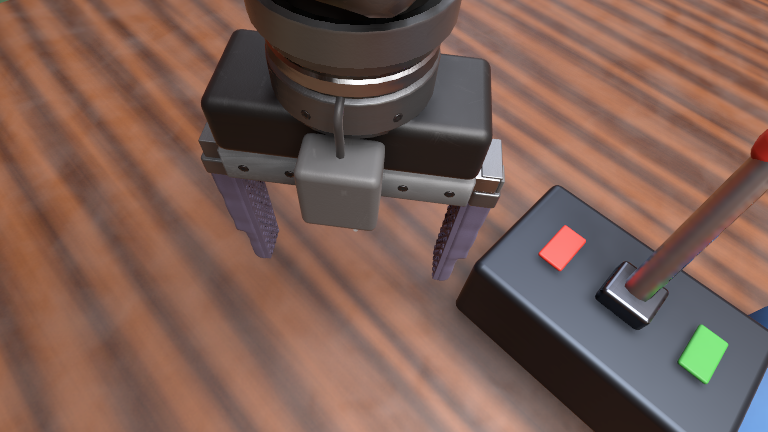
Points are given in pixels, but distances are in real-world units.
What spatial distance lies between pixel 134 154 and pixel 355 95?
332 millimetres

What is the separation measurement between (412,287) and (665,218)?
24.0 cm

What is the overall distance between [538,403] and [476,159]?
0.207 meters

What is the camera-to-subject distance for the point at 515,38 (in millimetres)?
523

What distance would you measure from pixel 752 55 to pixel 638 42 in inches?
5.52

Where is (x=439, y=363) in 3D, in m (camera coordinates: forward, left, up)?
(0.306, -0.039, -0.104)

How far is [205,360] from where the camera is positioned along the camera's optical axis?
0.297 meters

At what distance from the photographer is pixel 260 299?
324 millimetres

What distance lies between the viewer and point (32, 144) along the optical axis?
39.1cm

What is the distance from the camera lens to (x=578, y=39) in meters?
0.529

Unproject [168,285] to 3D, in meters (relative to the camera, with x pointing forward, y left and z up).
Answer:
(0.325, 0.161, -0.052)

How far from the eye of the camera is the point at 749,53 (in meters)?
0.535

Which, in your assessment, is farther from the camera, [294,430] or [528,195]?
[528,195]

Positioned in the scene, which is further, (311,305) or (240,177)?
(311,305)

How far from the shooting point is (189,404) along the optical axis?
28.2cm

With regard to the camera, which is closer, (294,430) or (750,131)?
(294,430)

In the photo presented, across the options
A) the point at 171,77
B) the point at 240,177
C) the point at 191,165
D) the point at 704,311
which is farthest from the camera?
the point at 171,77

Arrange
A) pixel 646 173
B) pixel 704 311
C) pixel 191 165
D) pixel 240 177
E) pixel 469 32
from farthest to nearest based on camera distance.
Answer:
pixel 469 32 > pixel 646 173 > pixel 191 165 > pixel 704 311 > pixel 240 177

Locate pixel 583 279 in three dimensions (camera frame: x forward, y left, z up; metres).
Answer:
(0.270, -0.124, -0.039)

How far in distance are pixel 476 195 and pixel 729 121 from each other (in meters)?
0.424

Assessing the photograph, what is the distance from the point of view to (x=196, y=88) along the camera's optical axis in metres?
0.443

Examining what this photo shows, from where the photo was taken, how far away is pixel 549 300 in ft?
0.856

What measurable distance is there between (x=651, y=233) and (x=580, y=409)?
18.1 cm
